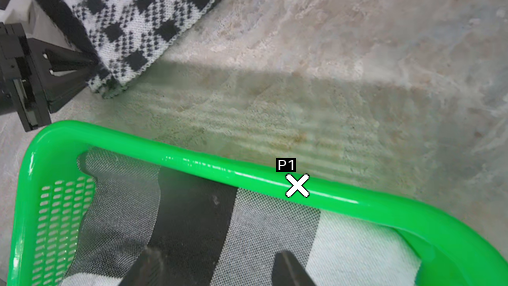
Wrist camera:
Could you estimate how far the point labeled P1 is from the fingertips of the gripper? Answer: 8.5 cm
